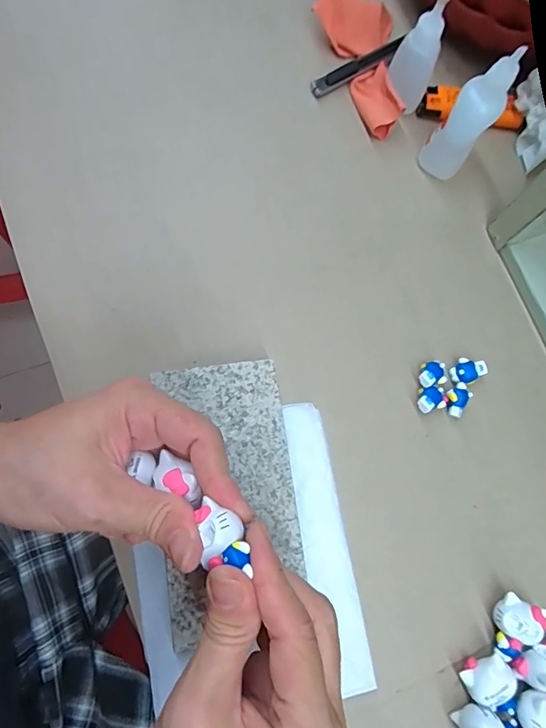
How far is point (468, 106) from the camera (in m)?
0.296
